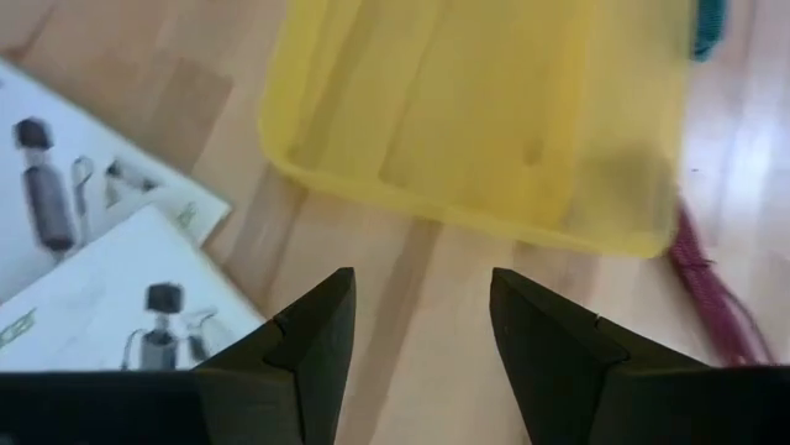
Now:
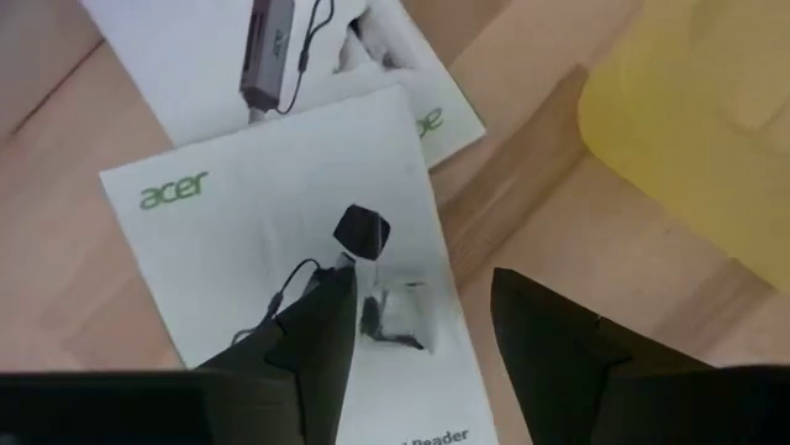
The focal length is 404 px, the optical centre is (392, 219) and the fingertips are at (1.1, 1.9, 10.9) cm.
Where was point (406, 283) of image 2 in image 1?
[205, 316]
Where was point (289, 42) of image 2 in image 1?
[62, 200]
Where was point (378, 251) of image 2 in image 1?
[180, 306]
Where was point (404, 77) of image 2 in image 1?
[160, 191]
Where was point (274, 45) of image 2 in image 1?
[53, 204]
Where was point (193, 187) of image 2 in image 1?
[26, 322]
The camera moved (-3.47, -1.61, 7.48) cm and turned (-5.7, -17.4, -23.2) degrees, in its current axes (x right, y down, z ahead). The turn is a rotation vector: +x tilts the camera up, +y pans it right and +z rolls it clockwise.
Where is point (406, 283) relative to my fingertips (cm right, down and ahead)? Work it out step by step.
Match in image 1: (205, 316)
Lens distortion: small
Without the rotation = (205, 316) rotated by (5.7, 17.4, 23.2) degrees = (325, 219)
Parallax in x = 325 - 406 = -81 px
Pixels from centre = 325 - 392 = -67 px
Depth = (focal length · move right - pixels from centre · move ahead) / parallax = (404 · (-3.47) - (-67) · 7.48) / (-81) = (-1401.88 - (-501.16)) / (-81) = -900.72 / (-81) = 11.1 cm
Right of the camera = (x - centre x) · depth / focal length = (406 - 392) · 11.1 / 404 = 0.4 cm
Down from the camera = (y - centre y) · depth / focal length = (283 - 219) · 11.1 / 404 = 1.8 cm
Offset = (right, down, depth) - fingertips = (0.4, 1.8, 11.1) - (1.1, 1.9, 10.9) = (-0.7, -0.1, 0.2) cm
Would the fingertips close on that exact spot? yes
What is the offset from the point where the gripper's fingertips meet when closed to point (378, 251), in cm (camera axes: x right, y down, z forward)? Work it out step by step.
Match in image 1: (180, 306)
Lens distortion: small
Without the rotation = (180, 306) rotated by (5.7, 17.4, 23.2) degrees = (310, 201)
Parallax in x = 310 - 378 = -68 px
Pixels from centre = 310 - 392 = -82 px
Depth = (focal length · move right - pixels from centre · move ahead) / parallax = (404 · (-3.47) - (-82) · 7.48) / (-68) = (-1401.88 - (-613.36)) / (-68) = -788.52 / (-68) = 11.6 cm
Right of the camera = (x - centre x) · depth / focal length = (378 - 392) · 11.6 / 404 = -0.4 cm
Down from the camera = (y - centre y) · depth / focal length = (251 - 219) · 11.6 / 404 = 0.9 cm
Offset = (right, down, depth) - fingertips = (-0.4, 0.9, 11.6) - (1.1, 1.9, 10.9) = (-1.5, -1.0, 0.7) cm
Would the fingertips close on that exact spot? maybe
